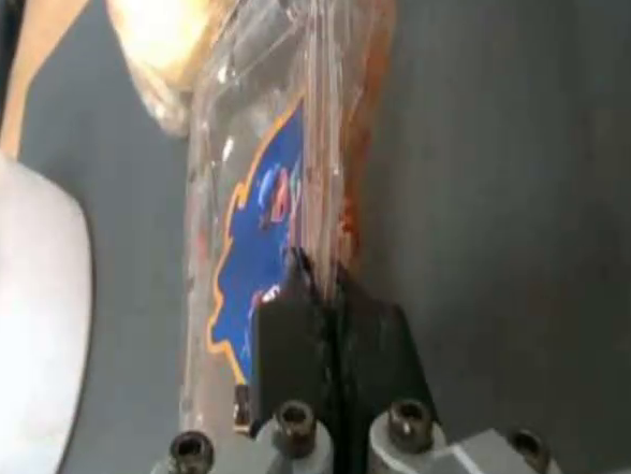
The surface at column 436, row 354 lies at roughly 16.7 centimetres from the camera.
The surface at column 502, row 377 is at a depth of 15.1 centimetres.
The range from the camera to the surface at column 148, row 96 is 26.8 centimetres.
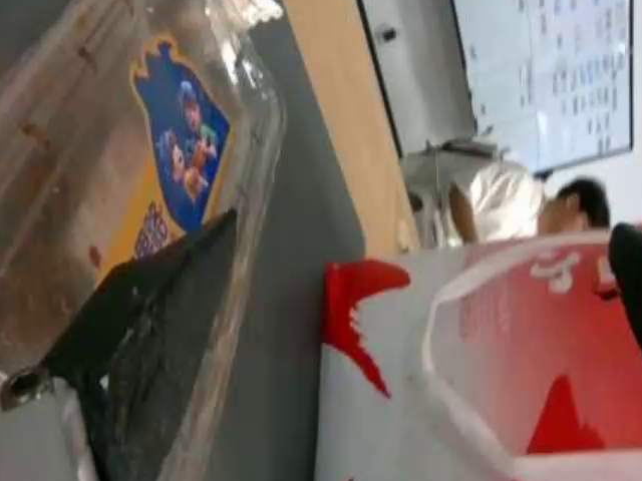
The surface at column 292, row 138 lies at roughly 40.8 centimetres from the camera.
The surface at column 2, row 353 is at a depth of 16.1 centimetres.
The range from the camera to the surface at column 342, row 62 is 58.8 centimetres.
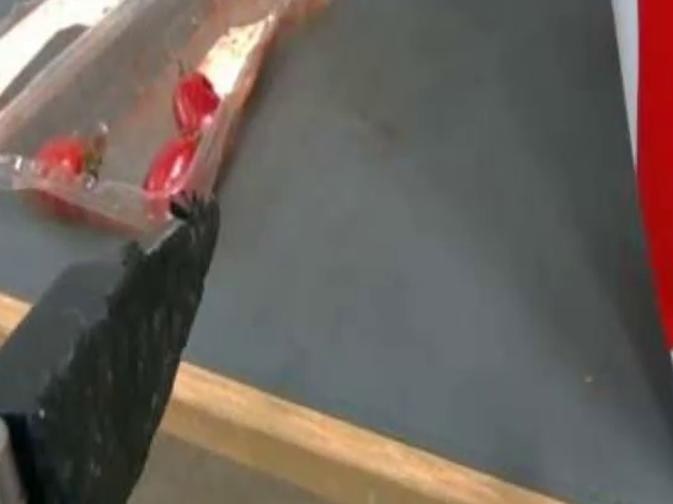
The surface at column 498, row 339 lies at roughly 22.4 centimetres from the camera.
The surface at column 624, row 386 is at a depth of 20.4 centimetres.
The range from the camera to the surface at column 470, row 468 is 19.6 centimetres.
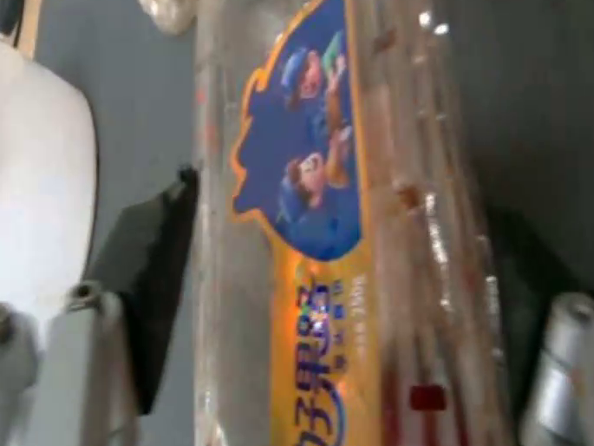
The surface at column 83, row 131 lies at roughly 31.9 centimetres from the camera.
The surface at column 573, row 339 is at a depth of 8.4 centimetres.
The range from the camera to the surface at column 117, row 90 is 30.6 centimetres.
